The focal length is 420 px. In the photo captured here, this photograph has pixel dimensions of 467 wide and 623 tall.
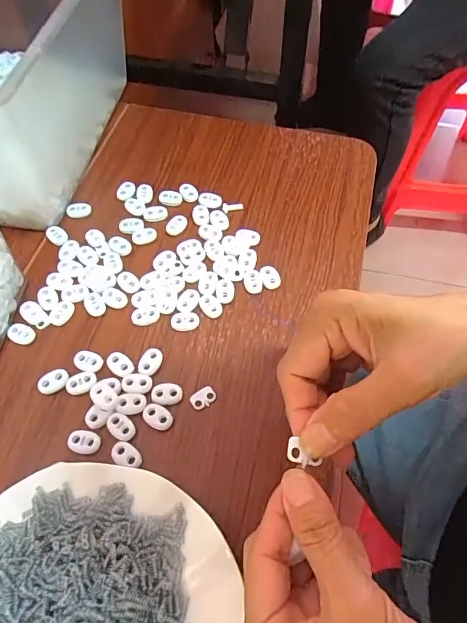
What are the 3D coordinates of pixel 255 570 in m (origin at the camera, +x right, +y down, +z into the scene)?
(0.010, 0.118, 0.193)

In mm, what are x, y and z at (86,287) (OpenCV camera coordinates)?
(-125, -20, 360)

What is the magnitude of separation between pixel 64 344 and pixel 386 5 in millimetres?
1610

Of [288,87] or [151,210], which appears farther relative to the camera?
[288,87]

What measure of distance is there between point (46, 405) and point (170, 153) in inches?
11.01

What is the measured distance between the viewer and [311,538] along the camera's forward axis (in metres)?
0.18

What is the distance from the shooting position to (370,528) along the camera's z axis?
50.5 centimetres

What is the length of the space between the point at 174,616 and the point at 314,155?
421mm

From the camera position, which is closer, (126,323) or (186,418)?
(186,418)

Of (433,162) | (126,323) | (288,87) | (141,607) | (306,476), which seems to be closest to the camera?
(306,476)

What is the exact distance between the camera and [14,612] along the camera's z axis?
0.23 metres

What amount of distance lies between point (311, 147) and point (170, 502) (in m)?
0.38

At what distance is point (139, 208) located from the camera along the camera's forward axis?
1.329ft

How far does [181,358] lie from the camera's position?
0.33m

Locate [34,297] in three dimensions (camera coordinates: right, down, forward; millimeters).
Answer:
(-168, -11, 358)

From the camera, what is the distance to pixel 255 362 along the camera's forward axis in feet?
1.09

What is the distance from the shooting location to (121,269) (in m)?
0.37

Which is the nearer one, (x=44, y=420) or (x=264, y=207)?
(x=44, y=420)

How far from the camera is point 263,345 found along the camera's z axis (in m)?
0.34

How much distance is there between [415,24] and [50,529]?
2.575ft

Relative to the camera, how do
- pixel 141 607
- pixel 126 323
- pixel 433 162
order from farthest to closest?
pixel 433 162 > pixel 126 323 > pixel 141 607

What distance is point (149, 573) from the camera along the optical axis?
0.812 ft

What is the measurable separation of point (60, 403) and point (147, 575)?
0.14 metres
